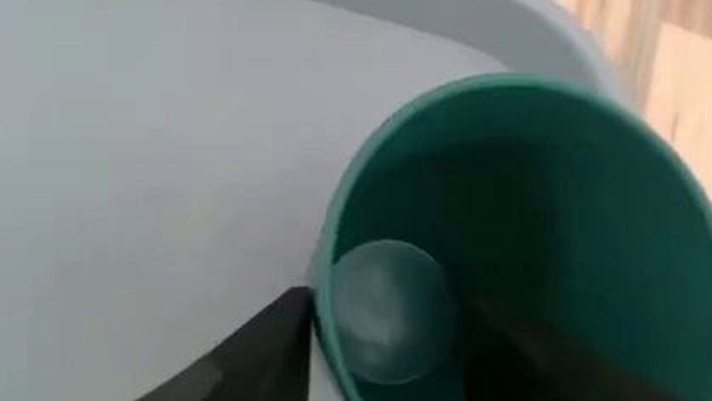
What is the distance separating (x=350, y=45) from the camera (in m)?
0.217

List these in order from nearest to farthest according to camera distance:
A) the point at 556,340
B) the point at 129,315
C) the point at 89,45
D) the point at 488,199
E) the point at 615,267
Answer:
the point at 556,340, the point at 615,267, the point at 488,199, the point at 129,315, the point at 89,45

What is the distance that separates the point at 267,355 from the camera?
0.241ft

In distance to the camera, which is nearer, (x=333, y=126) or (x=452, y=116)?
(x=452, y=116)

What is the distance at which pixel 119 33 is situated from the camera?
20.3cm

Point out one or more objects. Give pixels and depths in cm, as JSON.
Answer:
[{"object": "cup", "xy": [531, 284], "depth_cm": 13.1}]

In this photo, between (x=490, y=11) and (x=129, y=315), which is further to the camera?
(x=490, y=11)

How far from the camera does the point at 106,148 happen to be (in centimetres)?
19.2

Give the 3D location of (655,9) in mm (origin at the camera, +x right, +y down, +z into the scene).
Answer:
(130, -83, 246)

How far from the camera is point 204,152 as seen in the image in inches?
7.78

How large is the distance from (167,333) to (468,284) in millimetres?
100

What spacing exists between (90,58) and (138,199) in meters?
0.057

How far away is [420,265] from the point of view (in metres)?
0.162

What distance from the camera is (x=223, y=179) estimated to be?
0.644ft

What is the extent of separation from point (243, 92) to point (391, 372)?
115 mm

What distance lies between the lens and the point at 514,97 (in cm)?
9.4

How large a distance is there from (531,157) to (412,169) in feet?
0.087

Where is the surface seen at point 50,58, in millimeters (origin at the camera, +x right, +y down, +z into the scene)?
(-112, -52, 197)
